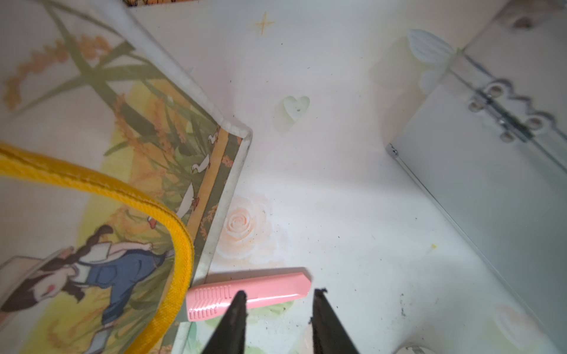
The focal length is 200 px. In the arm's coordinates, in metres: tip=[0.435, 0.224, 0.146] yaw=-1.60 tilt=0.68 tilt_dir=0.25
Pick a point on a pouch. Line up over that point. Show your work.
Pouch: pixel (122, 183)
Where the gripper would land: (305, 256)
Offset right in the image ≈ -0.104 m
Offset up in the image ≈ 0.055 m
Image right, in the arm's axes = (cos(yaw), sin(yaw)) = (cos(-1.60), sin(-1.60)) = (-0.029, -1.000)
Image up, in the arm's axes = (-sin(yaw), cos(yaw)) = (1.000, -0.029)
Move = offset right · image right + offset up · image up = -0.104 · (-0.029, -1.000) + 0.055 · (1.000, -0.029) = (0.058, 0.102) m
Target = tip + move = (0.435, 0.224) + (0.058, 0.102) = (0.493, 0.326) m
Length of the move = √(0.058² + 0.102²) = 0.117 m
Lined up before moving (within 0.02 m)? 0.117 ≥ 0.02, so no
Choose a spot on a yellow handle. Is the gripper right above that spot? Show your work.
Yellow handle: pixel (172, 232)
Where the gripper would land: (305, 256)
Offset right in the image ≈ -0.098 m
Offset up in the image ≈ 0.026 m
Image right, in the arm's axes = (cos(yaw), sin(yaw)) = (cos(-1.60), sin(-1.60)) = (-0.029, -1.000)
Image up, in the arm's axes = (-sin(yaw), cos(yaw)) = (1.000, -0.029)
Move = offset right · image right + offset up · image up = -0.098 · (-0.029, -1.000) + 0.026 · (1.000, -0.029) = (0.029, 0.097) m
Target = tip + move = (0.435, 0.224) + (0.029, 0.097) = (0.464, 0.321) m
Length of the move = √(0.029² + 0.097²) = 0.101 m
Lined up (within 0.02 m)? 0.101 ≥ 0.02, so no
